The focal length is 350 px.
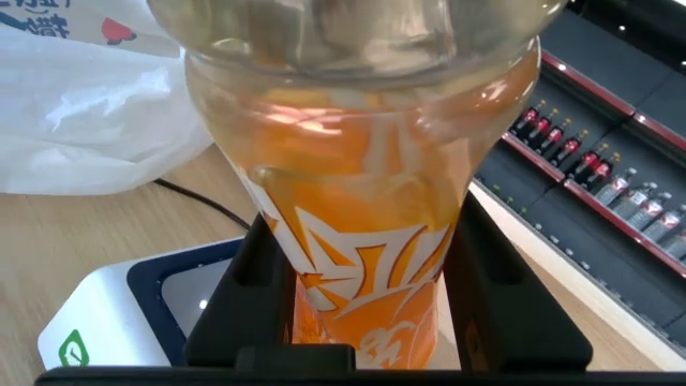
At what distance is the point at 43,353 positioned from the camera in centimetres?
16.6

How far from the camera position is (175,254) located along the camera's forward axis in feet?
0.629

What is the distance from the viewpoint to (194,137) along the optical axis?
285 mm

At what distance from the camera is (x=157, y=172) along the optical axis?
26.7 centimetres

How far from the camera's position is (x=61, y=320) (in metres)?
0.159
